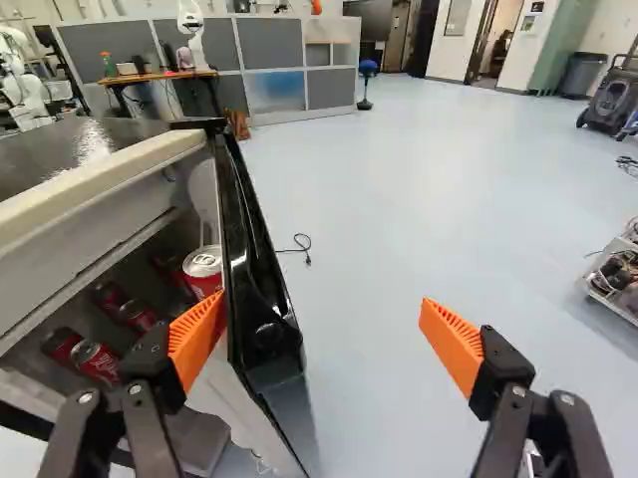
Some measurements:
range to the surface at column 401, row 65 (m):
7.64
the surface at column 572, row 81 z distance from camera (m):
4.86
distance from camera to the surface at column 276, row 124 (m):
3.43
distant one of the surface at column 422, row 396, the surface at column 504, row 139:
surface at column 504, row 139
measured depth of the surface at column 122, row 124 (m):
0.45
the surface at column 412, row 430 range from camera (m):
0.73
